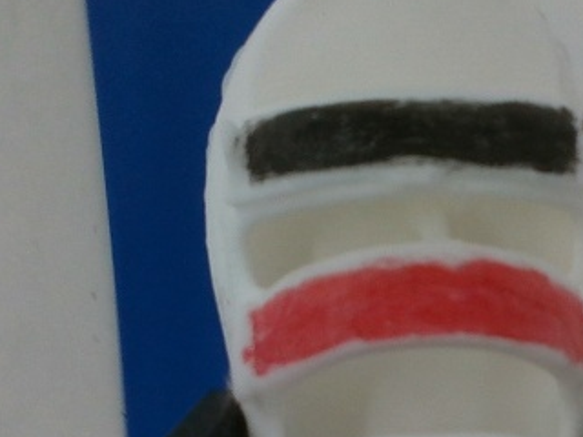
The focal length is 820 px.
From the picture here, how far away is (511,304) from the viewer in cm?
9.7

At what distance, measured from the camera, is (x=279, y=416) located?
0.099m

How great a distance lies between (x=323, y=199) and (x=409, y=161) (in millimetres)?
12

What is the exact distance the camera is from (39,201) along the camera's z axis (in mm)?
246

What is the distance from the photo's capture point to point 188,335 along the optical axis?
0.816ft

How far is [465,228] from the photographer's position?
100 millimetres

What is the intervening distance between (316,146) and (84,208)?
0.159m

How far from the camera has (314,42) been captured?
0.108 metres

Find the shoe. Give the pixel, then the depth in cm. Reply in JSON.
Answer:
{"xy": [412, 177], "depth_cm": 9.9}

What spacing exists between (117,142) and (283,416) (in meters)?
0.161

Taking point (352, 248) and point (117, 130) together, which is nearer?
point (352, 248)

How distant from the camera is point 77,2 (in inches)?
9.55

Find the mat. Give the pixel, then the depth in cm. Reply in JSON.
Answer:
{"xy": [157, 177], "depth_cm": 24.6}

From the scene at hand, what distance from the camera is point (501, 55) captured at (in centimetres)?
10.5

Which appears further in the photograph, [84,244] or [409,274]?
[84,244]

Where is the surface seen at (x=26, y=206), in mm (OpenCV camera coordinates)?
(-76, -3, 246)

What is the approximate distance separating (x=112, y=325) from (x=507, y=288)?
173mm

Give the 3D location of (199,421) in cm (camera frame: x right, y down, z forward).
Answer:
(-1.2, 2.6, 10.5)

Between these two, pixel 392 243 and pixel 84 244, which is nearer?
pixel 392 243
